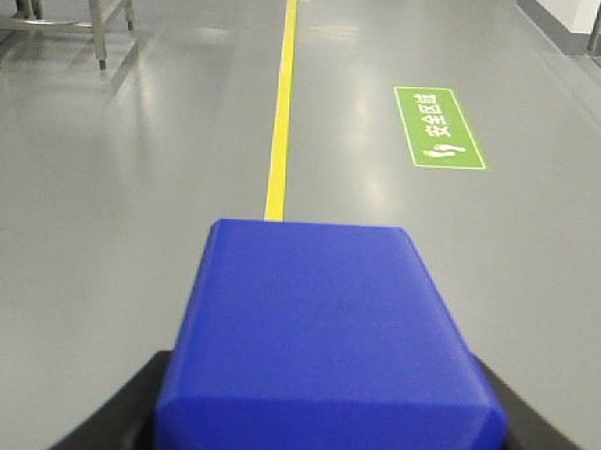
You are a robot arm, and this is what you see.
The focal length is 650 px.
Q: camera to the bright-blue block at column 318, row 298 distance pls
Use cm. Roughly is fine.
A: 11cm
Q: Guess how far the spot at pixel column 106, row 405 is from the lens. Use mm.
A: 100mm
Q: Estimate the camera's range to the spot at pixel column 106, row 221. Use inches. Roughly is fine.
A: 77in
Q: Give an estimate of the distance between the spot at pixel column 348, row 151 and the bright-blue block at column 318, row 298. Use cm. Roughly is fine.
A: 233cm
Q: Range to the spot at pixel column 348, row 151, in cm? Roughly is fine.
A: 242cm
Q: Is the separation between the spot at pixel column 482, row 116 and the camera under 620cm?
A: yes
